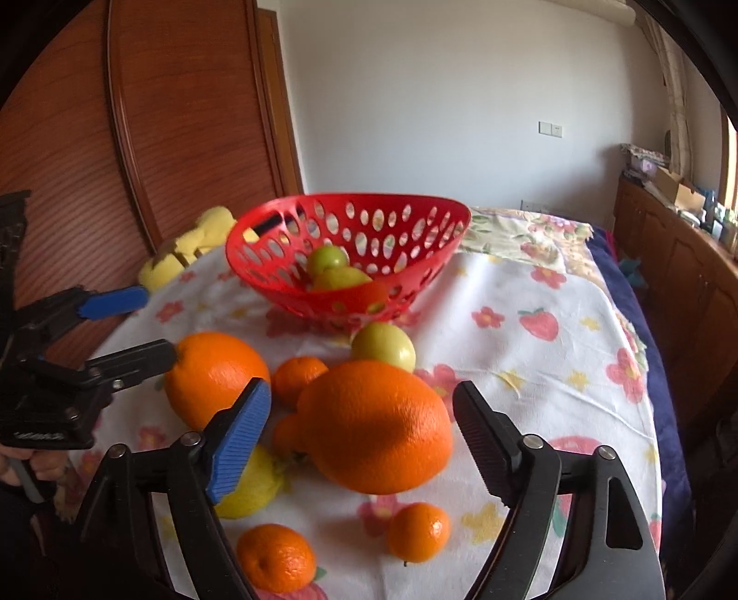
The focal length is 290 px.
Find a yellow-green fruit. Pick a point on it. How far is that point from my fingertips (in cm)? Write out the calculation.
Where the fingertips would meet: at (364, 383), depth ≈ 12.9 cm
Yellow-green fruit: at (382, 346), depth ≈ 20.9 cm
Forward = object depth - fingertip depth = 20.9 - 12.9 = 8.0 cm
Right of the fingertips ≈ 1.4 cm
Down from the fingertips ≈ -0.6 cm
Total distance = sqrt(forward^2 + right^2 + down^2) = sqrt(8.0^2 + 1.4^2 + (-0.6)^2) = 8.1 cm
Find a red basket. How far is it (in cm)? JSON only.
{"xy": [415, 221], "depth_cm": 33.7}
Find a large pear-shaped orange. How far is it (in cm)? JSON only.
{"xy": [378, 424], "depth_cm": 12.9}
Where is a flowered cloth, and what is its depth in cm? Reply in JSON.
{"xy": [530, 369], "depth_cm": 21.9}
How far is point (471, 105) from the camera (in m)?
1.450
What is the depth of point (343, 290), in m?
0.191
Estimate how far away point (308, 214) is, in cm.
36.4
